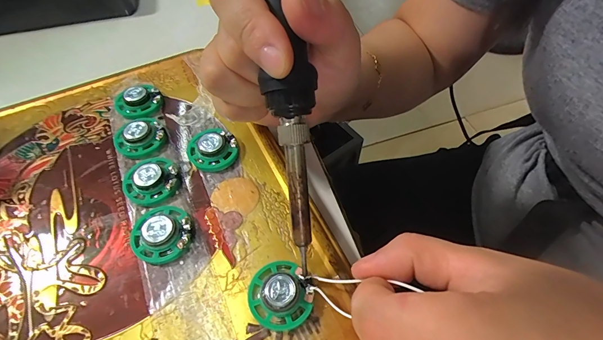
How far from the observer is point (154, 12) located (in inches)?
11.80

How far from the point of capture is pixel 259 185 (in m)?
0.174

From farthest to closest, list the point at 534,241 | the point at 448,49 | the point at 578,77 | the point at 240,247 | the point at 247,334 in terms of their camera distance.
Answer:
1. the point at 448,49
2. the point at 534,241
3. the point at 578,77
4. the point at 240,247
5. the point at 247,334

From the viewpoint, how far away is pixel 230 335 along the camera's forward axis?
0.437 feet

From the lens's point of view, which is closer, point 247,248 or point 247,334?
point 247,334

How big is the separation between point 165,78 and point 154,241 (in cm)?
12.6

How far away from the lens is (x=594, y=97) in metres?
0.174

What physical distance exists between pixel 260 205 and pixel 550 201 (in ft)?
0.746

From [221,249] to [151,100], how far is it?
111mm

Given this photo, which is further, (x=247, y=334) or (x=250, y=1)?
(x=247, y=334)

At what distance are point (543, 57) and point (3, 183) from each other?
0.318 metres

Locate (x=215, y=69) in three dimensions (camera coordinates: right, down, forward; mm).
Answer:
(-35, -41, 134)

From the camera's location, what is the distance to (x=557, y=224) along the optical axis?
24.1cm

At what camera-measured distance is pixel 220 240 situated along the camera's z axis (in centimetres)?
15.6

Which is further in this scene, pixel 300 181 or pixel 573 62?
pixel 573 62

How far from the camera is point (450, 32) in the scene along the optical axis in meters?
0.284

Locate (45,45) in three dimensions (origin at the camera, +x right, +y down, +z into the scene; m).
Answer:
(-0.231, -0.112, 0.295)

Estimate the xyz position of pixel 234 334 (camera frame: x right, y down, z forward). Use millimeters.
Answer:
(-27, 67, 133)

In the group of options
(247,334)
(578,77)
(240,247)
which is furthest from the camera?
(578,77)

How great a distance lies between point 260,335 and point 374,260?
0.055m

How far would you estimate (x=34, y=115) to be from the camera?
21.1 cm

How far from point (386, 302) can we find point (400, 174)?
344mm

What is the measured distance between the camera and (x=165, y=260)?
0.489ft
